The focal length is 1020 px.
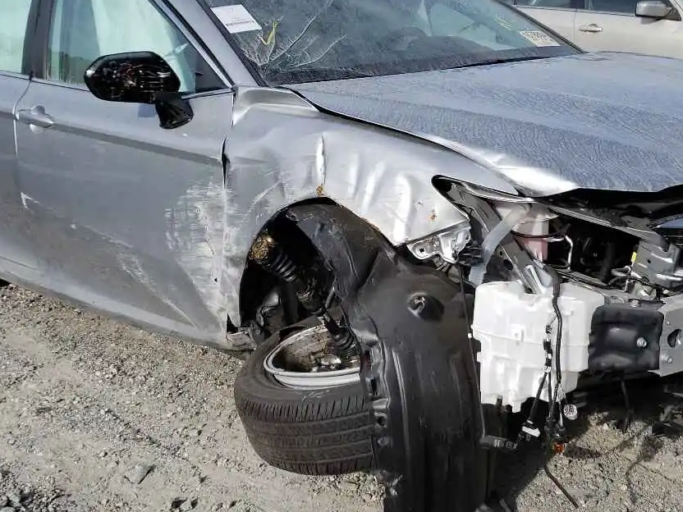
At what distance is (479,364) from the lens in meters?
2.72

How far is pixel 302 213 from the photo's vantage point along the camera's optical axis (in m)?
3.06

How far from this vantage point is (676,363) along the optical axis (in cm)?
266

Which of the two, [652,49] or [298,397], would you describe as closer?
[298,397]

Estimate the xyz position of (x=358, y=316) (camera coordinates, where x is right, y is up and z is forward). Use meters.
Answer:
(0.05, -0.16, 2.79)

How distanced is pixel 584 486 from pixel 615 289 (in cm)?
89

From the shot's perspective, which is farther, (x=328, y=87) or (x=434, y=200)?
(x=328, y=87)

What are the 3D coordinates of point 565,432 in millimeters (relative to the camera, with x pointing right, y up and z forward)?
(724, -572, 3281)

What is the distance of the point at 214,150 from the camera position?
3289 millimetres

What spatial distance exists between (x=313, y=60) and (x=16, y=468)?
175 cm

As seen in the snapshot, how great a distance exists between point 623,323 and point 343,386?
0.88 meters

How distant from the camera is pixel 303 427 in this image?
303 cm

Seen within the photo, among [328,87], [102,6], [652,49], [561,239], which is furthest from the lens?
[652,49]

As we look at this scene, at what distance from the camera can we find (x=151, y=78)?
3.33 metres

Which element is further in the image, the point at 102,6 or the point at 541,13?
the point at 541,13

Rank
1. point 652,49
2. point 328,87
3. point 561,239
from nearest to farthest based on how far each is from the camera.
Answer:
point 561,239 → point 328,87 → point 652,49

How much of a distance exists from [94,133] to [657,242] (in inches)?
81.9

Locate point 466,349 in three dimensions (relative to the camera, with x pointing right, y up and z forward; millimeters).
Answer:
(338, -250, 2741)

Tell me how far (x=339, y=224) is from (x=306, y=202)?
170mm

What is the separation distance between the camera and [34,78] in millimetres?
4161

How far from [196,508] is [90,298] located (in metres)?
1.12

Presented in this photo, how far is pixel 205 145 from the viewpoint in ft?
10.9

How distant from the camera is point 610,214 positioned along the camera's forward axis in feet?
8.65
